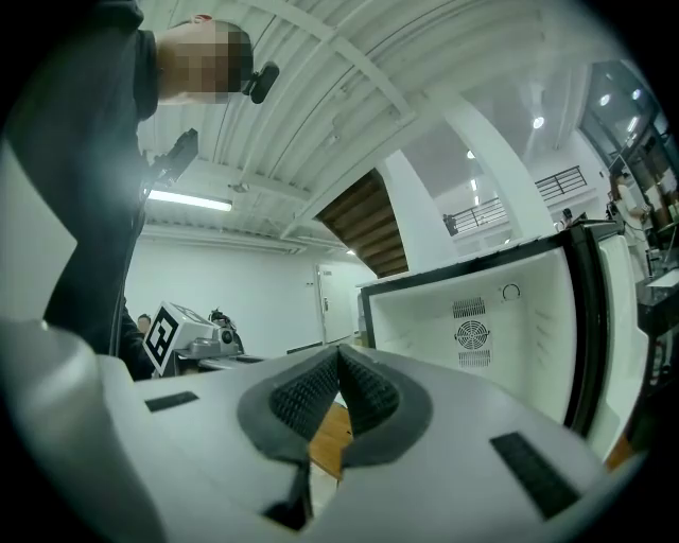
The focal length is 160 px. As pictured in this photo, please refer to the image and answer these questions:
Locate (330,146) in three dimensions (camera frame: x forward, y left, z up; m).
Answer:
(1.630, 0.099, 1.453)

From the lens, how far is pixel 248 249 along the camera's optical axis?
123.20 inches

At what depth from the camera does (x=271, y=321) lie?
3.074m

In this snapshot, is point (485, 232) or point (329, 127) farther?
point (485, 232)

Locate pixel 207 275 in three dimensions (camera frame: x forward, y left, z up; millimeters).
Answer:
(2486, 2440, -114)

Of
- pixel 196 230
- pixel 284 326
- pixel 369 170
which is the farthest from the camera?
pixel 284 326

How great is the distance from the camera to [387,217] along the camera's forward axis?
2415 mm

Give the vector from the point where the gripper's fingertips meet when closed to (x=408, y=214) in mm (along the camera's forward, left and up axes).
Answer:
(1396, -718, 605)

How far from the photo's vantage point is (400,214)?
4.861 ft

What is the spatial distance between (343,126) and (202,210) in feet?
8.303

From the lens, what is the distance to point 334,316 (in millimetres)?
4085

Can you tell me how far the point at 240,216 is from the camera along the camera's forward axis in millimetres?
2585

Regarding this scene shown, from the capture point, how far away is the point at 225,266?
2741 millimetres

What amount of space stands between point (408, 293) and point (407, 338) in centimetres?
23.5

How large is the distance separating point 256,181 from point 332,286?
3.108 m

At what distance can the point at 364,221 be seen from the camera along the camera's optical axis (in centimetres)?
269.9

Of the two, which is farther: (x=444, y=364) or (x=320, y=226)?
(x=320, y=226)

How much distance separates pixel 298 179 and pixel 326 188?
453 mm

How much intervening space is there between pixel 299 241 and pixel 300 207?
845mm

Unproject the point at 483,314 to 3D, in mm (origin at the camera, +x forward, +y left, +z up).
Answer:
(342, -396, -125)

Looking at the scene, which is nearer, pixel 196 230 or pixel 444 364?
pixel 444 364

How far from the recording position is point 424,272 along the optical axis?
290mm

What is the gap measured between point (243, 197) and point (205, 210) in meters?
0.790

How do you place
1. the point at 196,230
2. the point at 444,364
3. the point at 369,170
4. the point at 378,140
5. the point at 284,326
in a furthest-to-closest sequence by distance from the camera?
the point at 284,326 → the point at 196,230 → the point at 369,170 → the point at 378,140 → the point at 444,364

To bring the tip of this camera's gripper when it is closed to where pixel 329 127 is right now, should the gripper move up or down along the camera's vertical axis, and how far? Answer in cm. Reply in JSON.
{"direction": "up", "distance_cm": 157.3}

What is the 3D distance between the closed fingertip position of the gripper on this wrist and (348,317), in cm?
445.9

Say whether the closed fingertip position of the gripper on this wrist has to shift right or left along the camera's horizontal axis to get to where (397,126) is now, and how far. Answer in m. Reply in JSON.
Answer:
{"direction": "right", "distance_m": 0.580}
